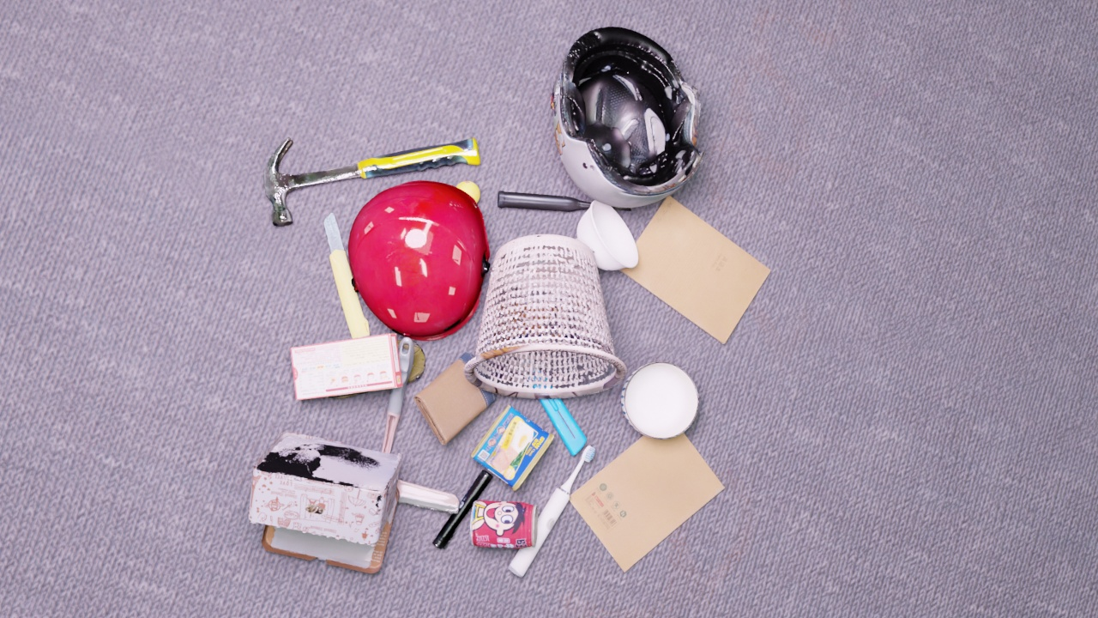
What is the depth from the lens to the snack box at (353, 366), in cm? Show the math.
Edges: (291, 374), (399, 360)
True size parallel to the image plane ≈ 15.4 cm
Apparent size = sqrt((399 - 291)^2 + (374 - 360)^2) = 109 px
Focal length ≈ 790 px
Depth = focal length * true size / apparent size = 790 * 15.4 / 109 = 111.6 cm
